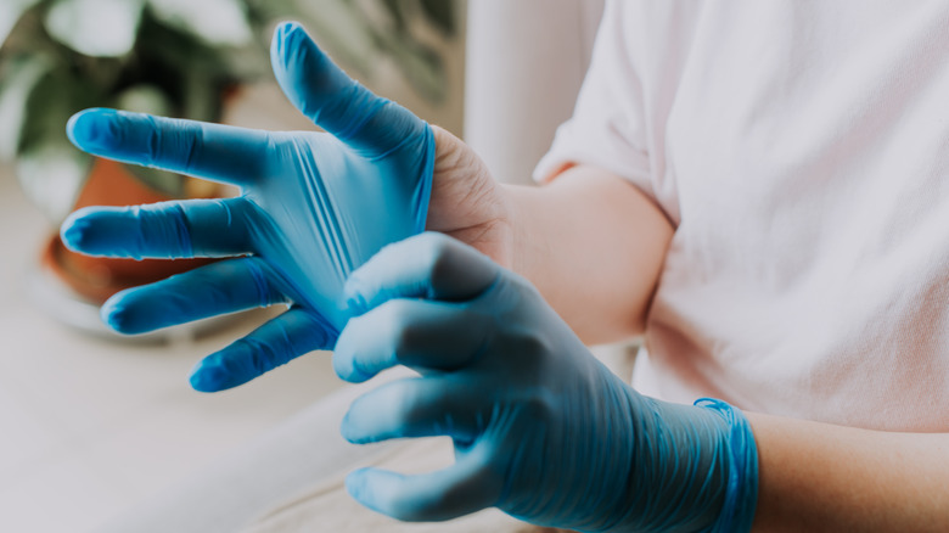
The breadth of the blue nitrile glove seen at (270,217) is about 3.7 inches.
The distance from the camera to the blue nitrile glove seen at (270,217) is 16.6 inches.
